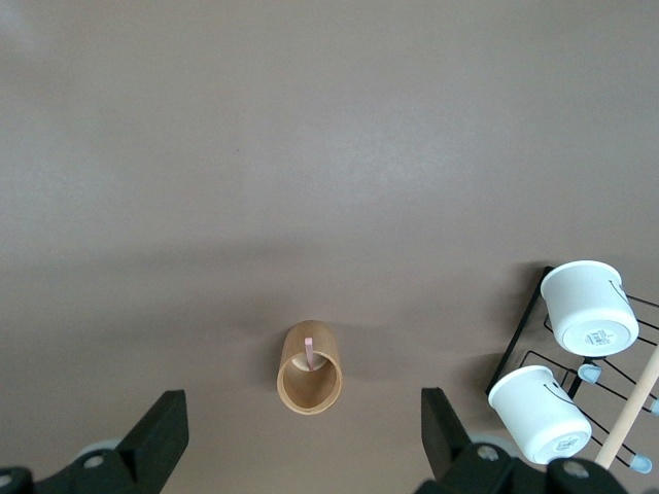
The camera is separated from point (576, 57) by 56.8 centimetres.
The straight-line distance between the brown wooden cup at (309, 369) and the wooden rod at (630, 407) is 40.4 centimetres.
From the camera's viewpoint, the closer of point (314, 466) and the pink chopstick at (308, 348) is the pink chopstick at (308, 348).
